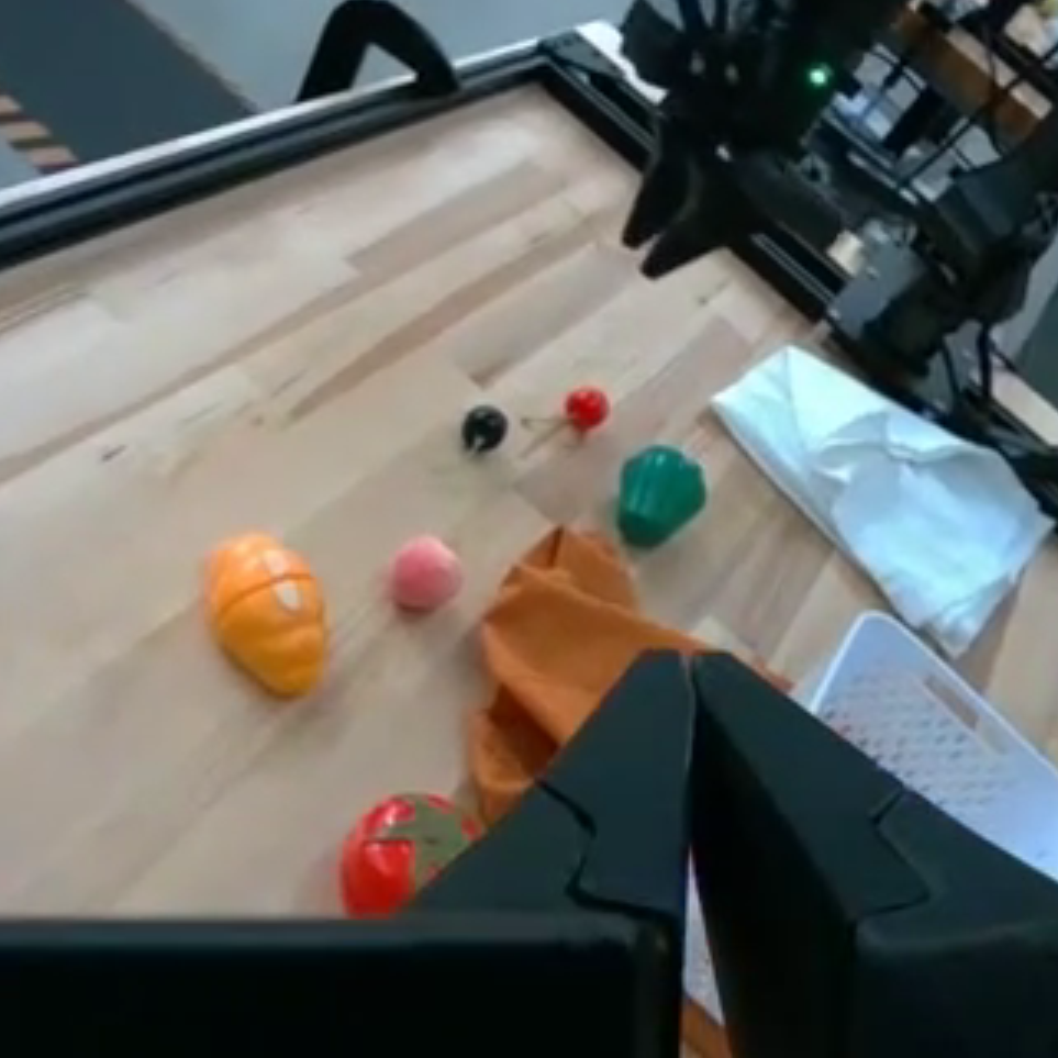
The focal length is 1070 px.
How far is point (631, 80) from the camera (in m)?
0.912
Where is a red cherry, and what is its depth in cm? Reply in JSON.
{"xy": [588, 407], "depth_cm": 63.0}
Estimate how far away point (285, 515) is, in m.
0.493
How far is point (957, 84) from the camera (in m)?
1.681
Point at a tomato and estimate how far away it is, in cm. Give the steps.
Location: (413, 835)
Opposite edges: (343, 902), (446, 799)
Apparent size = √((446 − 343)² + (902 − 799)²) = 146 px
Physical size ≈ 5.0 cm
Depth = focal length × physical size / apparent size = 1070 × 5.0 / 146 = 36.6 cm
